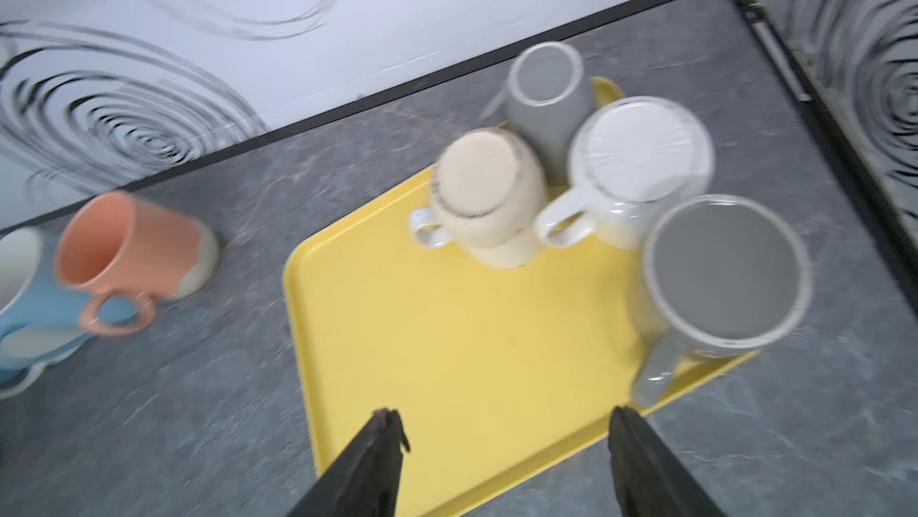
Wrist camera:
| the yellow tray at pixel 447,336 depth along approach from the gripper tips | 18 cm |
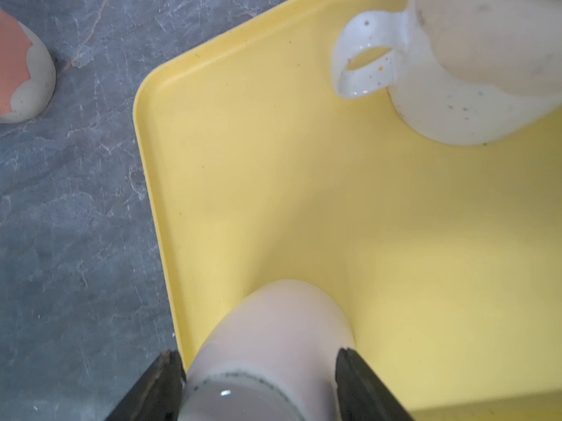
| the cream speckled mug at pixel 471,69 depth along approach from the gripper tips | 6 cm |
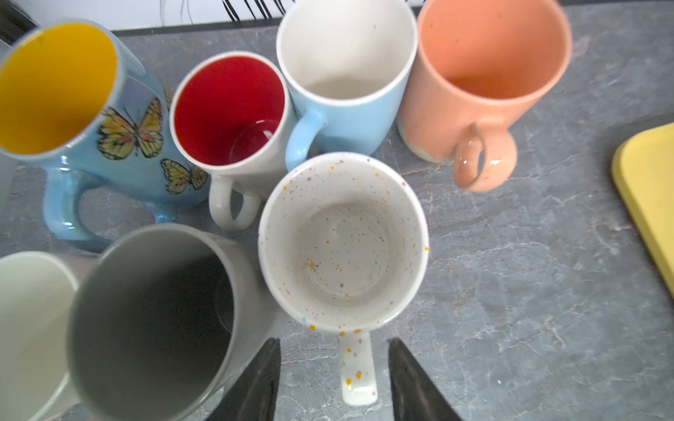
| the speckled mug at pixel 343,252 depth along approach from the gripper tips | 12 cm |
